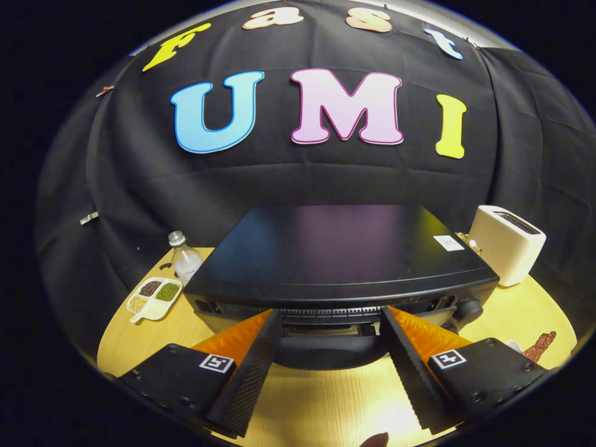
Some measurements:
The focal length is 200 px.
> Is the point at (237, 235) farther from the camera than the control knob located at (468, 308), or is it the other way around?
point at (237, 235)
> Say whether the point at (365, 87) is located less than 20cm from the camera that shot this. True or false?
false
> Who is nearer to the camera, the black toaster oven located at (337, 248) or the point at (280, 167)?
black toaster oven located at (337, 248)
> What's the distance to the point at (263, 175) from the camera position, in centimeters? Leave out the unit.
58.9
> Let me know the depth of the point at (248, 296). Give it in centimeters. Leave out the unit.
15.0
> What depth would a depth sensor at the camera report for the point at (434, 212), in centimeters? Leave out the unit.
63.1
